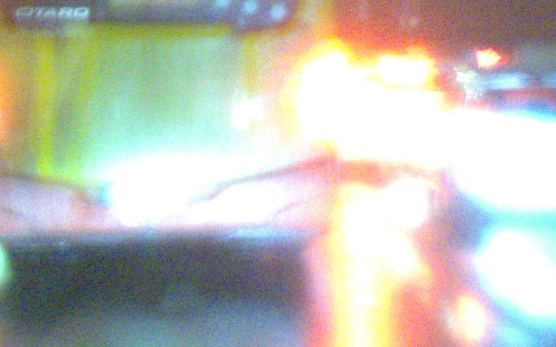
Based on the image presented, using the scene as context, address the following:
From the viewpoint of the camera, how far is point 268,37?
15.0 m

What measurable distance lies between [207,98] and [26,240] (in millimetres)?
1522

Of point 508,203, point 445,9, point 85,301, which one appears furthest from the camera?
point 445,9

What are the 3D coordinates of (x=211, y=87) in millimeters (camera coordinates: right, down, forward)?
(-435, -562, 15020)

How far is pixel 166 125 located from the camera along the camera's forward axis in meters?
15.0

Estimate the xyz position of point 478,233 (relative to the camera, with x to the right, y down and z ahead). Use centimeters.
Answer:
(189, 56, 2163)

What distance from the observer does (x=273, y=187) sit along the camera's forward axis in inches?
594

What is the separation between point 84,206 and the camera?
15.0 m

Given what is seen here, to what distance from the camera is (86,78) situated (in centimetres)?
1500

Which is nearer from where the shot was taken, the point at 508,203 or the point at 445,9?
the point at 508,203

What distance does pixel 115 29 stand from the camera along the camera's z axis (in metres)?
15.0

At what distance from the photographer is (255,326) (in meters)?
15.2

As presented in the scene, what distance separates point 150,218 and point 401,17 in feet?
179

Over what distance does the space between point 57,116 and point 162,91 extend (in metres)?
0.70

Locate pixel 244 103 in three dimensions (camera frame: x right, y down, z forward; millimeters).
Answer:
(-218, -457, 15021)

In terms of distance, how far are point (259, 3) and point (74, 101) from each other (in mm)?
1369

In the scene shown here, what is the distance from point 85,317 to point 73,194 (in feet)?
2.98

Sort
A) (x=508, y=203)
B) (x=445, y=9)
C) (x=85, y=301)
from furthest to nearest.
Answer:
1. (x=445, y=9)
2. (x=508, y=203)
3. (x=85, y=301)

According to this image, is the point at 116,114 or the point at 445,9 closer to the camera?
the point at 116,114

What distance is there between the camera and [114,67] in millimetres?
15004

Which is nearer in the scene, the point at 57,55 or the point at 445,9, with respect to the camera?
the point at 57,55

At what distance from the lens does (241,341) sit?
1514cm

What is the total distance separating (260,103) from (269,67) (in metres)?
0.24
